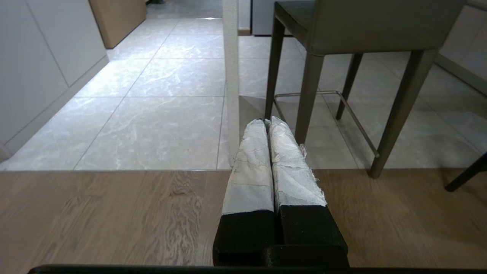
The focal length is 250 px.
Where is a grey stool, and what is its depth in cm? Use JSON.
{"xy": [337, 27], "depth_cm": 61.1}
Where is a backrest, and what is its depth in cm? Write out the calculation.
Location: (357, 26)
Edge pixels: (311, 27), (451, 27)
Size in pixels = 451 - 311 = 140 px
True size ≈ 37.5 cm
Distance from the camera = focal length * true size / size in pixels = 250 * 37.5 / 140 = 67.0 cm
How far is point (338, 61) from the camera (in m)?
1.975
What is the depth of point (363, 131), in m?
1.058
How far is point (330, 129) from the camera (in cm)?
129.0
